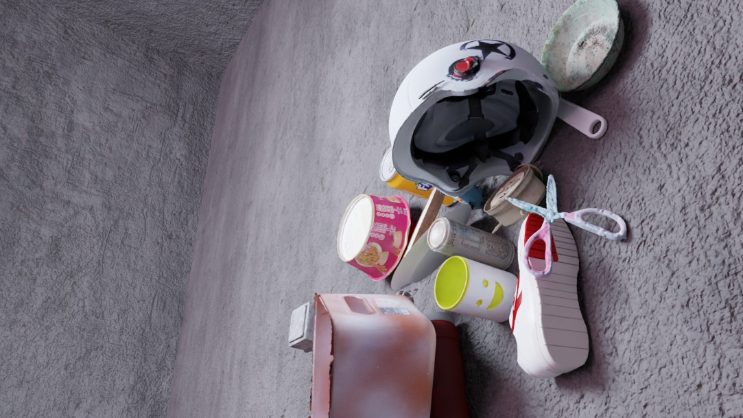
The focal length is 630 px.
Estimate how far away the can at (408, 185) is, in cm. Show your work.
Opposite edges: (384, 153), (450, 205)
Physical size across the view ≈ 15.4 cm
Size in pixels = √((450 − 384)² + (205 − 153)²) = 84 px
Depth = focal length × physical size ÷ size in pixels = 630 × 15.4 ÷ 84 = 115.5 cm
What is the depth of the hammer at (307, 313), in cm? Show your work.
Opposite edges: (289, 347), (407, 290)
Physical size across the view ≈ 23.6 cm
Size in pixels = √((407 − 289)² + (347 − 290)²) = 131 px
Depth = focal length × physical size ÷ size in pixels = 630 × 23.6 ÷ 131 = 113.5 cm
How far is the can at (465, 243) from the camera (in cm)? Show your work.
Opposite edges: (427, 231), (513, 260)
Physical size across the view ≈ 14.0 cm
Size in pixels = √((513 − 427)² + (260 − 231)²) = 91 px
Depth = focal length × physical size ÷ size in pixels = 630 × 14.0 ÷ 91 = 96.9 cm
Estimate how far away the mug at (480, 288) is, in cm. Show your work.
Opposite edges: (435, 280), (515, 296)
Physical size across the view ≈ 12.3 cm
Size in pixels = √((515 − 435)² + (296 − 280)²) = 82 px
Depth = focal length × physical size ÷ size in pixels = 630 × 12.3 ÷ 82 = 94.5 cm
